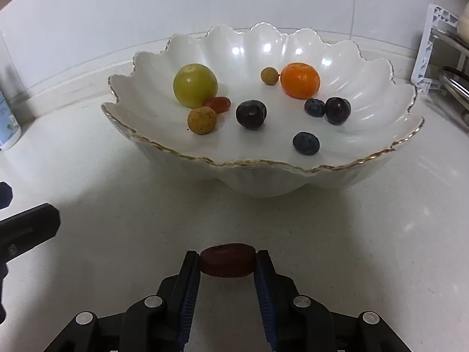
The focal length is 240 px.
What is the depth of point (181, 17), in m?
0.257
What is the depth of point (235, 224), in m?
0.160
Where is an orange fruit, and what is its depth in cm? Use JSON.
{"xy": [300, 80], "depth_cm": 22.0}
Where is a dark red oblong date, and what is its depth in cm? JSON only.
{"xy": [230, 259], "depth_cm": 11.6}
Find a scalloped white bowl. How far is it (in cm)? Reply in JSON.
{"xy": [260, 163], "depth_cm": 9.5}
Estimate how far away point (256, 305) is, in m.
0.125
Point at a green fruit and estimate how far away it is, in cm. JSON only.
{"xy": [194, 84], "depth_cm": 21.3}
